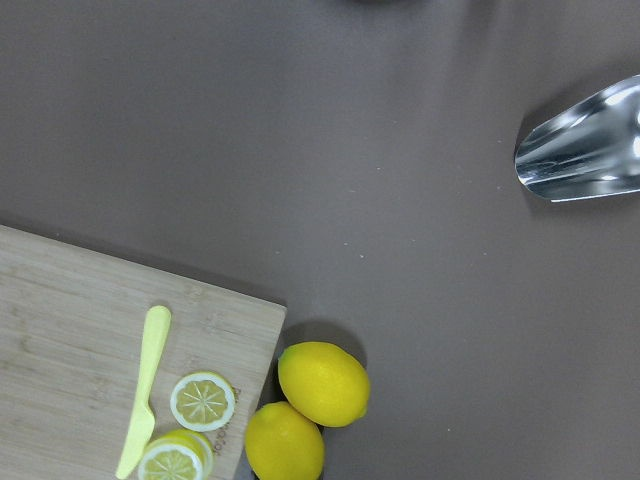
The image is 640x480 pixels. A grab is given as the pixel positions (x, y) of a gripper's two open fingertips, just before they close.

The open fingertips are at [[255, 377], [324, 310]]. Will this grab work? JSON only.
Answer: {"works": false, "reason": "slips"}

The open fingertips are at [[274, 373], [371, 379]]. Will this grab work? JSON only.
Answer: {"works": true}

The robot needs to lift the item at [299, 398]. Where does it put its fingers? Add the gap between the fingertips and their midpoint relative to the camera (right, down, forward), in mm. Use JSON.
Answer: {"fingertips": [[275, 384], [372, 371]], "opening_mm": 90, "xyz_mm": [2, 128, 424]}

